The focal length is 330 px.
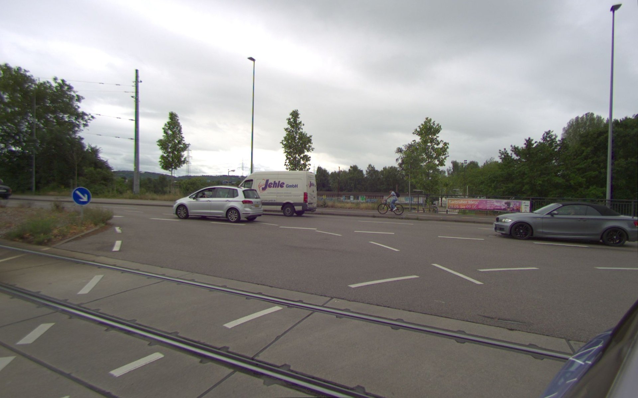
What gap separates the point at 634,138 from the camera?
38958mm

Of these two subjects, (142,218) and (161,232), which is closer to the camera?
(161,232)

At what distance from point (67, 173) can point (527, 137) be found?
5595 cm

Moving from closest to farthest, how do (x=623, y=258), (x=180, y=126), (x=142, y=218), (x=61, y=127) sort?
1. (x=623, y=258)
2. (x=142, y=218)
3. (x=180, y=126)
4. (x=61, y=127)

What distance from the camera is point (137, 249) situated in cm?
734

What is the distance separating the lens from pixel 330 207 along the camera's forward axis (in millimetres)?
25836

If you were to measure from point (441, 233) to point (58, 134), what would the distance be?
133 ft

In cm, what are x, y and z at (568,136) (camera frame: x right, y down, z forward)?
(3355, -746, 4362)

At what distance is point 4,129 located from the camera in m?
36.9

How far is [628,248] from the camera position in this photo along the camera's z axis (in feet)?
32.8

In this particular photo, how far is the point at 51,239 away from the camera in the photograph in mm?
7995

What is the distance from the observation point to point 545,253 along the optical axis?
8.53 meters

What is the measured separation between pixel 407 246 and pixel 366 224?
6321mm

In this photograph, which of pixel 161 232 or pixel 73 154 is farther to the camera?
pixel 73 154

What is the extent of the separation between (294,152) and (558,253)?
74.0 feet

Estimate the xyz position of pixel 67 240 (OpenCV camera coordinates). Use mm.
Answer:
(-6139, 1077, 8186)

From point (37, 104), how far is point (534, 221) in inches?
1943

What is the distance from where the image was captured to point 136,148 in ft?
107

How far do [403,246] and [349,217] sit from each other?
10.7m

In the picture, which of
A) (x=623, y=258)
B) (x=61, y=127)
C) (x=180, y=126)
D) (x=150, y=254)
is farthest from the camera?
(x=61, y=127)

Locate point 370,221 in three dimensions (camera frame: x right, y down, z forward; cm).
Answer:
(292, 130, 1725)

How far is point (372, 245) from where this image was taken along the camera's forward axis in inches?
355

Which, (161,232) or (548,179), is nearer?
(161,232)
